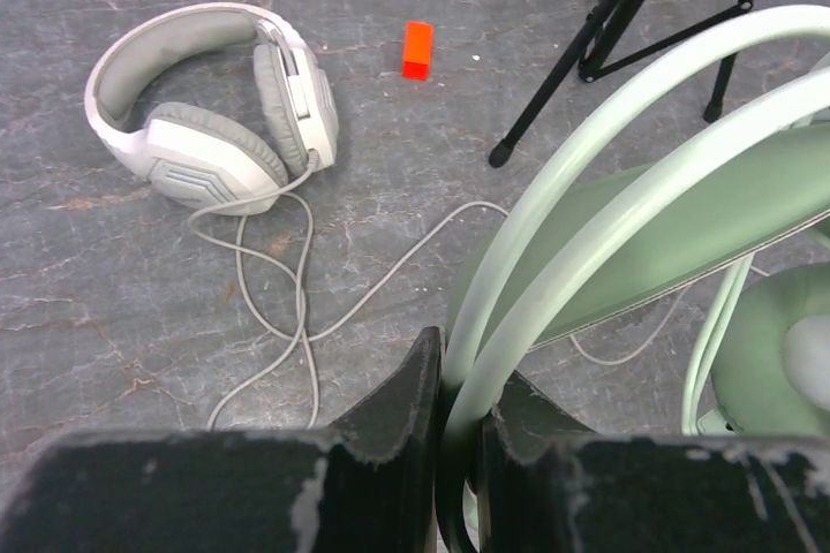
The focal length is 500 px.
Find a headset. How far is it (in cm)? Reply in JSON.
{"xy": [196, 154], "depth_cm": 35.0}
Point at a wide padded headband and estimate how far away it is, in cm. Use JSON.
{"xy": [180, 35], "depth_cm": 43.8}
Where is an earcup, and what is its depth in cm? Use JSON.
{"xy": [176, 112], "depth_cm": 35.5}
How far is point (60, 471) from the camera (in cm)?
3.3
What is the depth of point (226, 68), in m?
0.48
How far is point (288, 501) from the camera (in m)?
0.03
